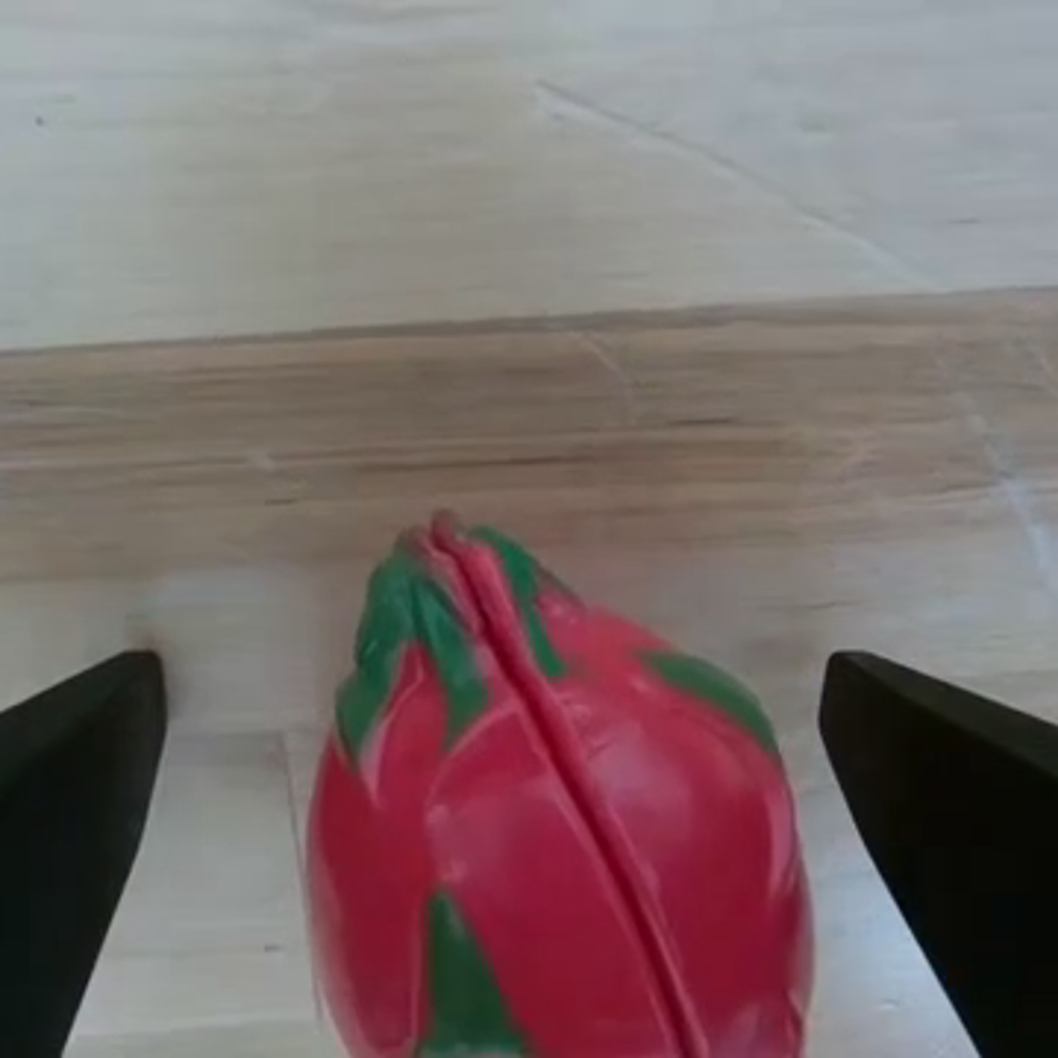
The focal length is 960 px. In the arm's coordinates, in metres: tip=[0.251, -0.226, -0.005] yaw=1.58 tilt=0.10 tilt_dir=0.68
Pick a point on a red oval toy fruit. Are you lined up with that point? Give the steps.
Red oval toy fruit: pixel (559, 900)
Going straight down, the gripper lands at: (501, 705)
Gap right in the image ≈ -0.002 m
Gap up in the image ≈ 0.010 m, ignoring height (the point only appears below the landing spot because of the viewpoint)
Image right, in the arm's axes = (cos(yaw), sin(yaw)) = (cos(1.58), sin(1.58)) = (-0.009, 1.000)
Image up, in the arm's axes = (-sin(yaw), cos(yaw)) = (-1.000, -0.009)
Move = gap right × image right + gap up × image up = -0.002 × (-0.009, 1.000) + 0.010 × (-1.000, -0.009) = (-0.010, -0.002) m
Goal = tip + move = (0.251, -0.226) + (-0.010, -0.002) = (0.241, -0.228) m
Distance to move = √((-0.010)² + (-0.002)²) = 0.010 m
Lined up (within 0.02 m)? 0.010 < 0.02, so yes
